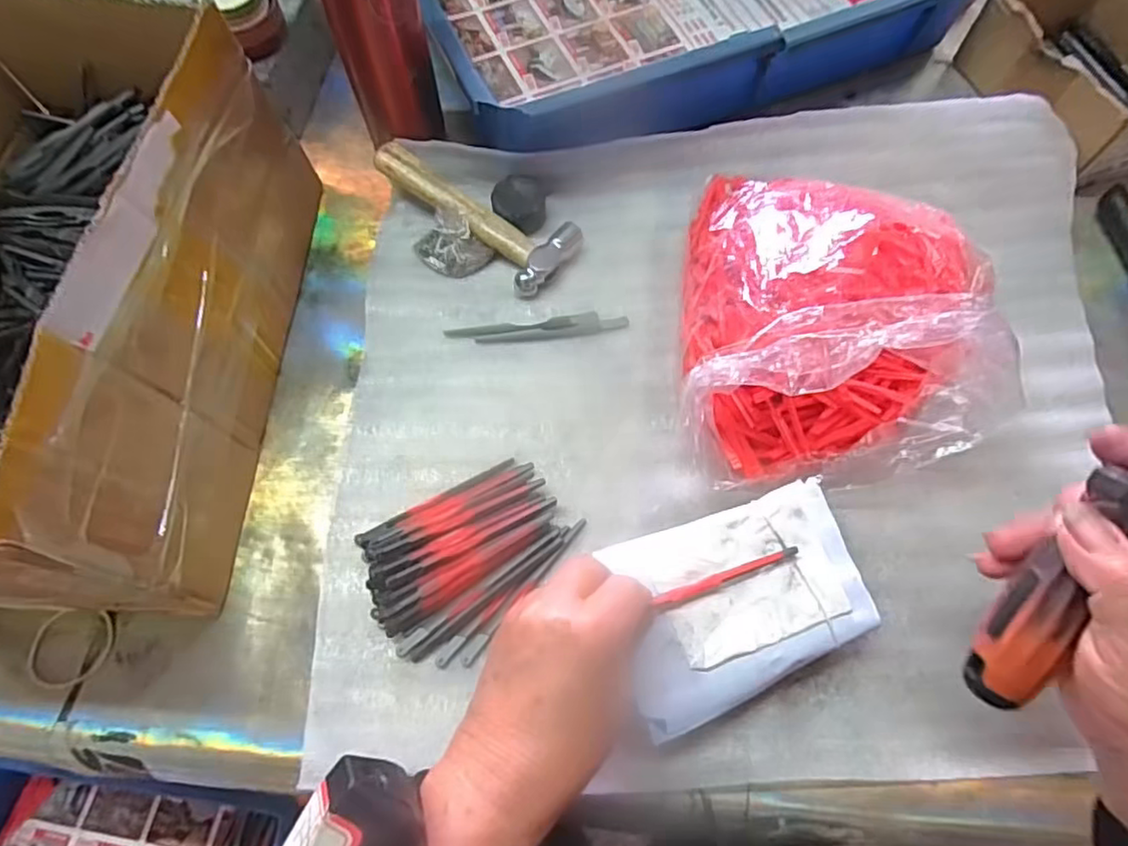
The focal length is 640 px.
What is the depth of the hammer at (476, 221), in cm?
45.6
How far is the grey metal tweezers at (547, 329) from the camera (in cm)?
43.1
